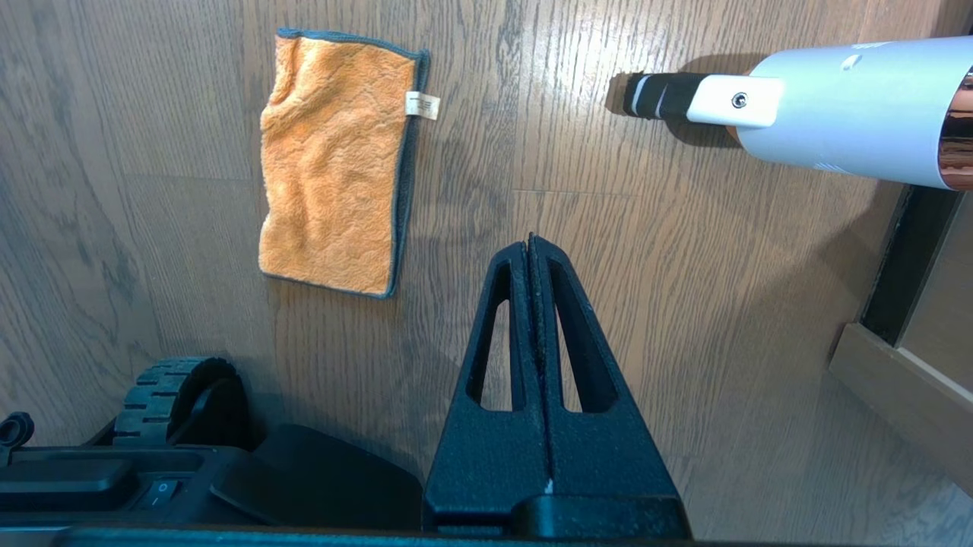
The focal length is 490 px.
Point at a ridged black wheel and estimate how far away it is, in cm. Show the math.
Position in the image: (170, 384)
Edges: (142, 373), (186, 419)
Apparent size = √((186 - 142)² + (419 - 373)²) = 64 px
Actual size ≈ 6.2 cm
Distance from the camera = focal length × actual size / apparent size = 490 × 6.2 / 64 = 47.5 cm
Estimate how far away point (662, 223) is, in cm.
47.6
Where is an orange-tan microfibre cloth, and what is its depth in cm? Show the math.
Position in the image: (336, 126)
Edges: (319, 285), (351, 35)
Apparent size = √((351 - 319)² + (285 - 35)²) = 252 px
Actual size ≈ 23.8 cm
Distance from the camera = focal length × actual size / apparent size = 490 × 23.8 / 252 = 46.3 cm
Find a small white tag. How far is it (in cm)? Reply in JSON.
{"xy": [420, 103], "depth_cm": 43.5}
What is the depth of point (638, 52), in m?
0.42
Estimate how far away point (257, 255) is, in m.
0.50
